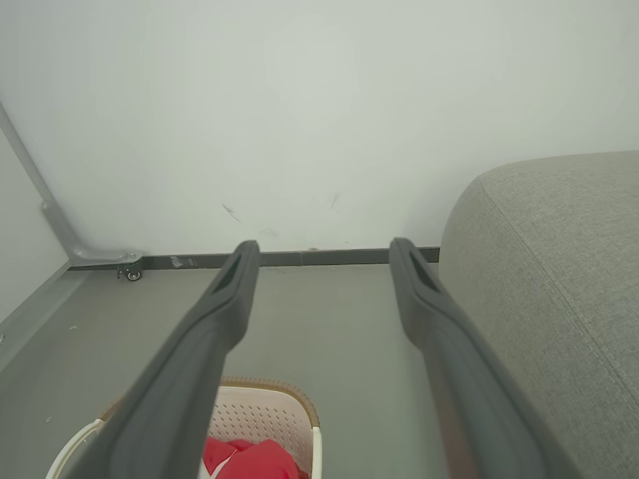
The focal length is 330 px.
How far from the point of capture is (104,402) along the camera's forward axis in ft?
1.989

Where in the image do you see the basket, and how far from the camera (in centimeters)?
(273,412), 46.9 centimeters

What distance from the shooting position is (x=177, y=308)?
32.64 inches

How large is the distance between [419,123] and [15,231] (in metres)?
0.980

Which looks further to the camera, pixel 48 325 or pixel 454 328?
pixel 48 325

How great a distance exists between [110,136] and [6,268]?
0.408m

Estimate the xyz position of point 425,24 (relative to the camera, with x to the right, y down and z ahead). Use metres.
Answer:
(0.181, -0.365, 0.589)

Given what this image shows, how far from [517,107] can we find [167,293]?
0.916 m

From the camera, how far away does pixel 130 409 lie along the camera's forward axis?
0.058 metres

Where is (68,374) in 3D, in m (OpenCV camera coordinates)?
(-0.558, 0.299, 0.682)

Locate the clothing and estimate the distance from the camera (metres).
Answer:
[246, 460], 0.390 metres

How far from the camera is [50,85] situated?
71.2 centimetres

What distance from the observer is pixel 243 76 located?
66.8cm

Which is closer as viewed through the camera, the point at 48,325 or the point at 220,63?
the point at 220,63

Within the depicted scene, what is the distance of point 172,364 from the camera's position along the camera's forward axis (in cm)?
6.8

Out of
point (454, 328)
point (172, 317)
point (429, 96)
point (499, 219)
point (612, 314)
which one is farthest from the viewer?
point (172, 317)

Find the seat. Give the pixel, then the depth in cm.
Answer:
[599, 265], 29.1 cm

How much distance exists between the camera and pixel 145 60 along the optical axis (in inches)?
26.32

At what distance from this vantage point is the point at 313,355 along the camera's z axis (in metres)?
0.678

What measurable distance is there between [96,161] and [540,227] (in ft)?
3.003
